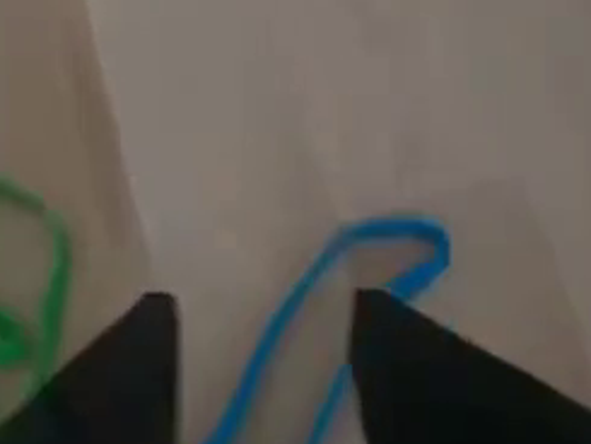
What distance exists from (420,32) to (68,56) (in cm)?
8.5

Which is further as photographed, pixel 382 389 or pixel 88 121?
pixel 88 121

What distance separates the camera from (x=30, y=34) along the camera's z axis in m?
0.188

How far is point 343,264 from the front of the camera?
0.582 feet

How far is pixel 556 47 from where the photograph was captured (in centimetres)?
18.3

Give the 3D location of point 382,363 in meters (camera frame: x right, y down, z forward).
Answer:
(0.010, 0.016, 0.094)

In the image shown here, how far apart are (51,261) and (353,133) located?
76 mm

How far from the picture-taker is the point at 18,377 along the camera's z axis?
0.574ft

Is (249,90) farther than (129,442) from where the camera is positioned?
Yes

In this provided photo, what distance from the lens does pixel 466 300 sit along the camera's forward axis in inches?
6.90

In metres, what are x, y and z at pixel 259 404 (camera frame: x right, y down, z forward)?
(-0.008, 0.040, 0.173)

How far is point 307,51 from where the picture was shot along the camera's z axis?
0.185m

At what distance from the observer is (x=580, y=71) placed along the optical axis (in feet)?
0.597

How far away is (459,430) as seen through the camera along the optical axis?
2.97 inches

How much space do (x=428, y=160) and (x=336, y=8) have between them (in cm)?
4.2

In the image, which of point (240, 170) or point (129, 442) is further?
point (240, 170)

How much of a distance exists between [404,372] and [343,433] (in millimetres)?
90
